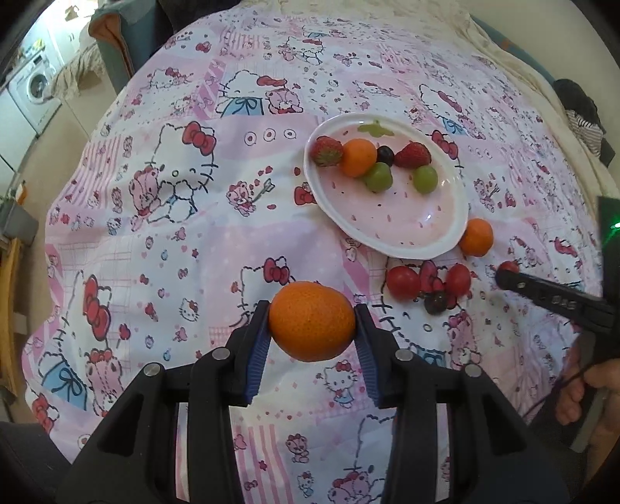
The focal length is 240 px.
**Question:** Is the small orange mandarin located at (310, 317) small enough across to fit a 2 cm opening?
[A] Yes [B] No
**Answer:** [B]

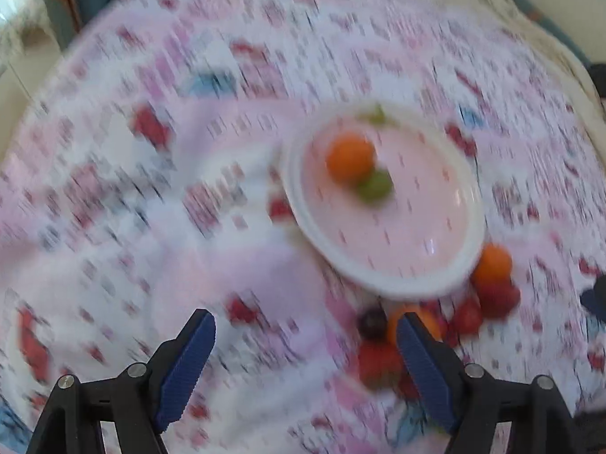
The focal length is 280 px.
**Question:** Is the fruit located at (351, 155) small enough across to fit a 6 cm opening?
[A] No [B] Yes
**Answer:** [B]

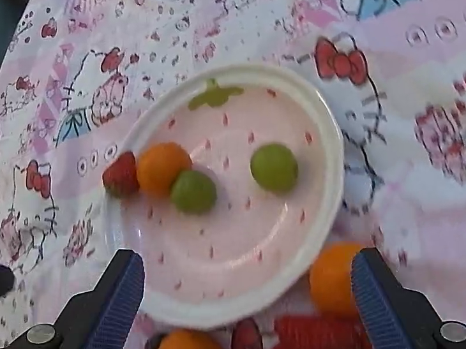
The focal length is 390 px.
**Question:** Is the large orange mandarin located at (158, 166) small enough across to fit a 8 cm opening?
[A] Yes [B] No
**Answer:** [A]

